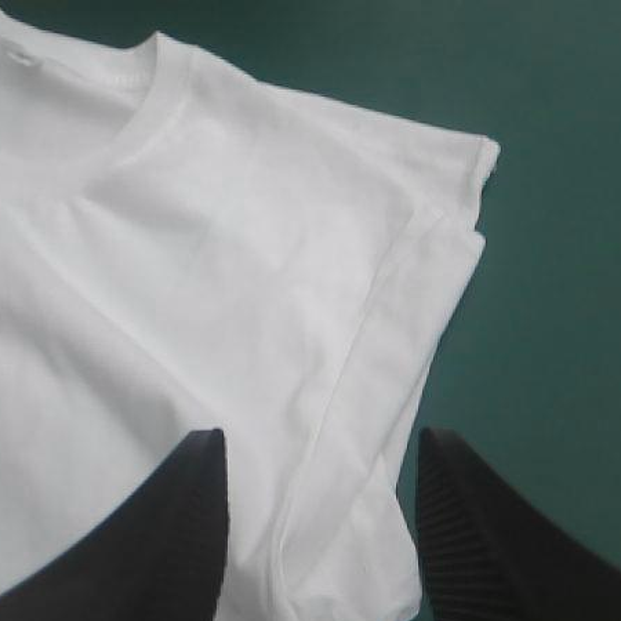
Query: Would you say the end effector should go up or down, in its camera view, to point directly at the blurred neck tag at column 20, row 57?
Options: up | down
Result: up
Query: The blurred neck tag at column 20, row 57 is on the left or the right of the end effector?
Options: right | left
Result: left
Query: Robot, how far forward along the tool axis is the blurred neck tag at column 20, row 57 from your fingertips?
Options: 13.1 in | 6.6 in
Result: 13.1 in
